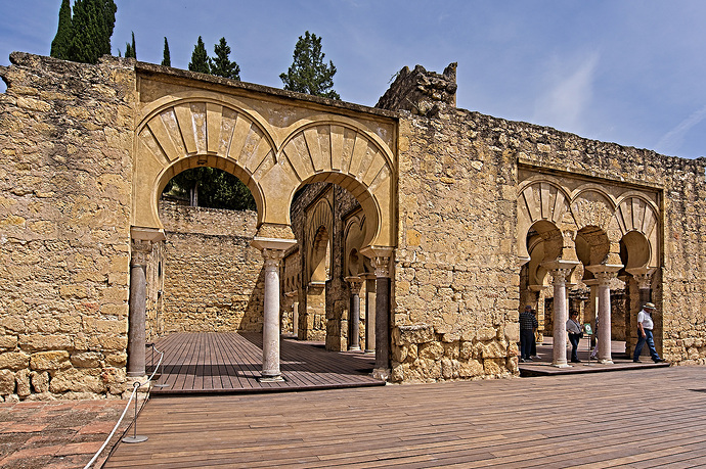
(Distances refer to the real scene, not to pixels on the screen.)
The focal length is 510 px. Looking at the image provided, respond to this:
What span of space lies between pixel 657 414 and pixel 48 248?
7.24 m

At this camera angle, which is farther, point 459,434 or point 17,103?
point 17,103

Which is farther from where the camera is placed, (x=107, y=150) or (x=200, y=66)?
(x=200, y=66)

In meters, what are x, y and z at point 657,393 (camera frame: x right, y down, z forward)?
(4.26, 2.23, 7.11)

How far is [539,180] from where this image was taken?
950cm

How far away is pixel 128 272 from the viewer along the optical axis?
6.21 m

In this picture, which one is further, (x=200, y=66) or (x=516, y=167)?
(x=200, y=66)

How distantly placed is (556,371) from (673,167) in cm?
563

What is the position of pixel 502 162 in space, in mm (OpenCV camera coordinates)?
(2562, -1224, 8688)

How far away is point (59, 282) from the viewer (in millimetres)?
5902

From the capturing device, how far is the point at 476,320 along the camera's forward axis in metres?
8.12

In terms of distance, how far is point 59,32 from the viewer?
31797 mm

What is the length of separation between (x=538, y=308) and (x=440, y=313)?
1155cm

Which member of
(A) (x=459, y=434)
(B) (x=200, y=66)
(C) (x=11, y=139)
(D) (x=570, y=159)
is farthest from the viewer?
(B) (x=200, y=66)

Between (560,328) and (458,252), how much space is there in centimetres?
301

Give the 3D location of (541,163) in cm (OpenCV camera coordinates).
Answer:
(350, -131, 941)

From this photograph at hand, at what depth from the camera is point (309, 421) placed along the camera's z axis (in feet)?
16.7

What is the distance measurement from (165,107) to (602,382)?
7727mm

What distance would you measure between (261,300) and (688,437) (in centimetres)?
1837

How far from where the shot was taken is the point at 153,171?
21.5 feet

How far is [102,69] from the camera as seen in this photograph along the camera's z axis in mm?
6363

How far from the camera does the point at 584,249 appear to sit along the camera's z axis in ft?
37.1

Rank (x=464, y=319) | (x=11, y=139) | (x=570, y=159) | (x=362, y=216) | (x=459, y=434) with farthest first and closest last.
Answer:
1. (x=362, y=216)
2. (x=570, y=159)
3. (x=464, y=319)
4. (x=11, y=139)
5. (x=459, y=434)
